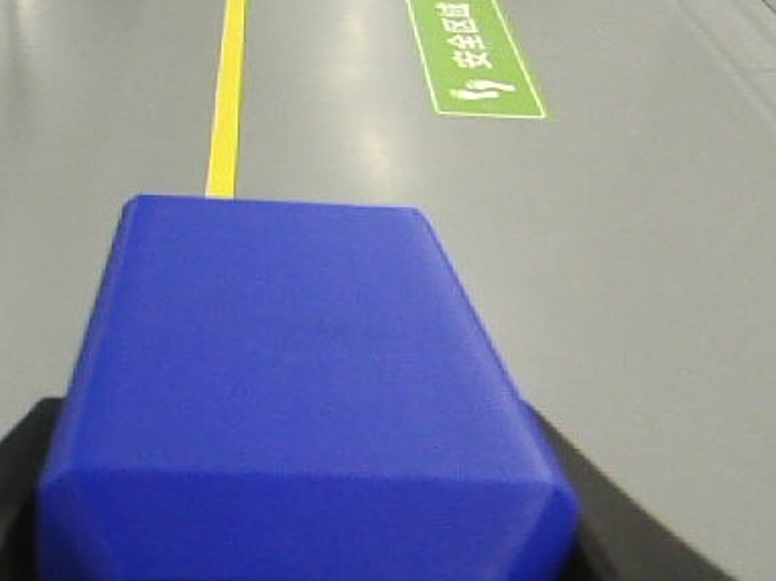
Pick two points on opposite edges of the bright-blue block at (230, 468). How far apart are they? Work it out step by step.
Physical span: about 4.6 cm
Endpoints: (43, 468), (559, 468)
Apparent span = 559 - 43 = 516 px
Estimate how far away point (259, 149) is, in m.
2.161
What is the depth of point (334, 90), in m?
2.416
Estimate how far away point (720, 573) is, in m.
0.090
